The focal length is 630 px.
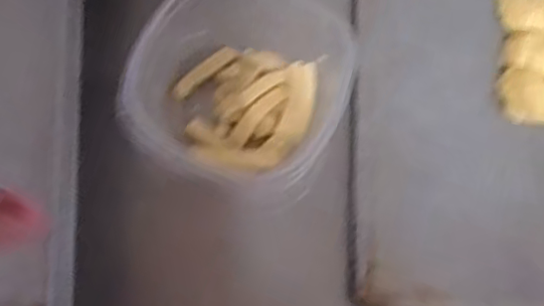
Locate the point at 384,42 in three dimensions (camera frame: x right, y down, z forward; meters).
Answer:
(0.100, -0.098, 0.561)

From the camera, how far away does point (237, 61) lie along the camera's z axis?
1.770 ft

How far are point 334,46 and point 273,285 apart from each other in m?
0.193

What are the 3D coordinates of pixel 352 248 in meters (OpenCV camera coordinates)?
(0.064, 0.076, 0.503)

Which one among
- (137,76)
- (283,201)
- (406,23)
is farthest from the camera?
(406,23)

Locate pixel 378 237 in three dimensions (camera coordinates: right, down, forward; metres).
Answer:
(0.085, 0.068, 0.505)

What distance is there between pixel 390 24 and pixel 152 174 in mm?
249

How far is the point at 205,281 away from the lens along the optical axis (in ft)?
1.638

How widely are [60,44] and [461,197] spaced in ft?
1.096

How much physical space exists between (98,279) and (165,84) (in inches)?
6.49

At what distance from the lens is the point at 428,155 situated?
0.530 m

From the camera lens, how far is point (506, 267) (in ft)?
1.626

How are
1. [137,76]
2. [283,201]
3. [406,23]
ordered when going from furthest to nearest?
[406,23]
[283,201]
[137,76]

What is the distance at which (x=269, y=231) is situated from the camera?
0.506m

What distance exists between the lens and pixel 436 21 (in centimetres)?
57.2

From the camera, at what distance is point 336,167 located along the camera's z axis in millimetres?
521

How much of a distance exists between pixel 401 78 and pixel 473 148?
0.085m

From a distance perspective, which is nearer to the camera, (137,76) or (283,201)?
(137,76)

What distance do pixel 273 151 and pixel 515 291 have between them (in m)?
0.215

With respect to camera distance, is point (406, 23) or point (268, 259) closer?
point (268, 259)

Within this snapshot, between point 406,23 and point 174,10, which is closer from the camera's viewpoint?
point 174,10

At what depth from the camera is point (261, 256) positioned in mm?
502

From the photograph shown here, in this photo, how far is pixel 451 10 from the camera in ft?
1.894
